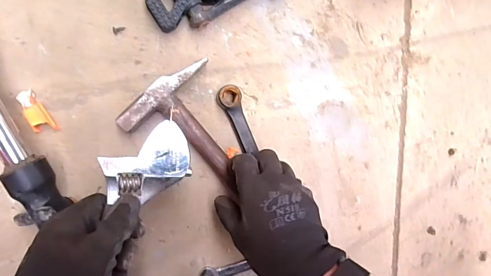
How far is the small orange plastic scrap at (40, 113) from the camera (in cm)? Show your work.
Endpoints: (29, 89), (58, 130)
Actual span ~ 5.6 cm
Span in pixels = sqrt((58 - 29)**2 + (130 - 89)**2) = 50 px
Focal length ~ 340 px
Distance = focal length * actual span / span in pixels = 340 * 5.6 / 50 = 38.1 cm
